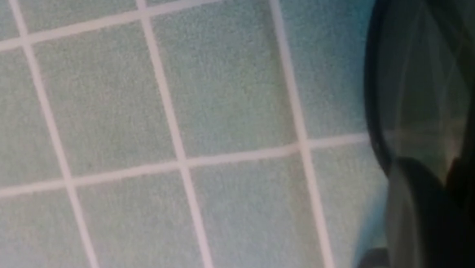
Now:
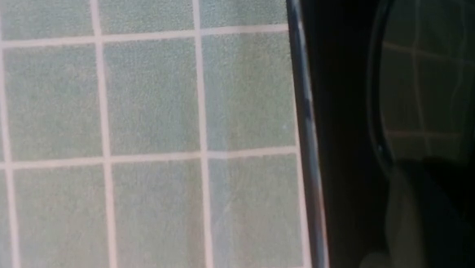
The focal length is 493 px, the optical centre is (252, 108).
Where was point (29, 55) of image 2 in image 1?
out of view
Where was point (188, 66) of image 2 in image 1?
out of view
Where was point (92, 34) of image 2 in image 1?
out of view
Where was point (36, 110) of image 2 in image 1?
out of view
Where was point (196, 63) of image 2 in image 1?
out of view
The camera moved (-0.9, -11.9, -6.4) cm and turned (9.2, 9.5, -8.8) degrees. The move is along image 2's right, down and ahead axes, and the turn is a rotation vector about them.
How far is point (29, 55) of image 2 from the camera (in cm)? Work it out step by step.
Match in image 1: out of view, so can't triangulate
Depth by eye ≈ 22.4 cm
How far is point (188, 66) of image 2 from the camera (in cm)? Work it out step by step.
Match in image 1: out of view, so can't triangulate
Depth by eye ≈ 22.3 cm
